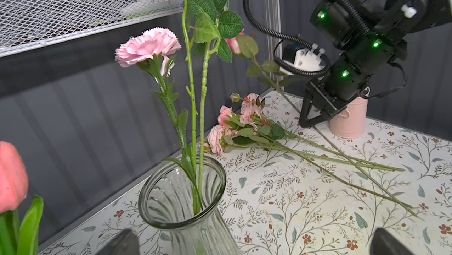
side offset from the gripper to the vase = Left: 5 cm
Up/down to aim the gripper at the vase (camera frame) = Down
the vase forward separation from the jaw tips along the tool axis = 12 cm
